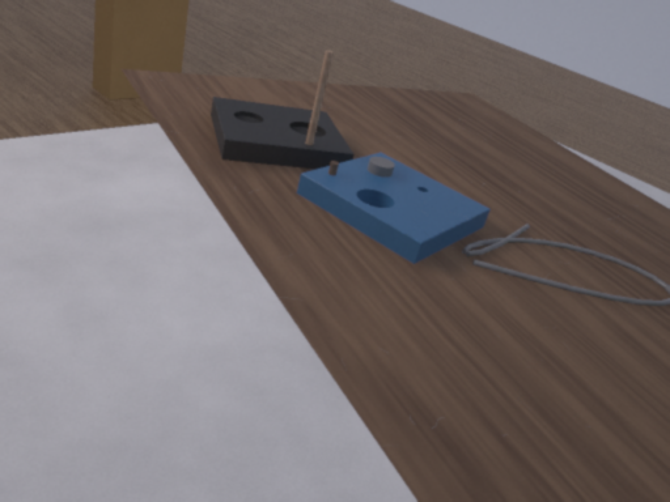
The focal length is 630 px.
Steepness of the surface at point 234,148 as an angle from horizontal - 90 degrees
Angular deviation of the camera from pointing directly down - 60 degrees
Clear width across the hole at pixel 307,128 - 0.025 m
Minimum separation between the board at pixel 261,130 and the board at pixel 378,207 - 0.005 m
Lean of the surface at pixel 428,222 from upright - 90 degrees
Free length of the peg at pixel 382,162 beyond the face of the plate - 0.006 m
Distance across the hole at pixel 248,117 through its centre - 0.020 m
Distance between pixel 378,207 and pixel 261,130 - 0.096 m
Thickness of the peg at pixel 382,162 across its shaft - 0.016 m
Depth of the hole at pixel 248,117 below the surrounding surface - 0.003 m
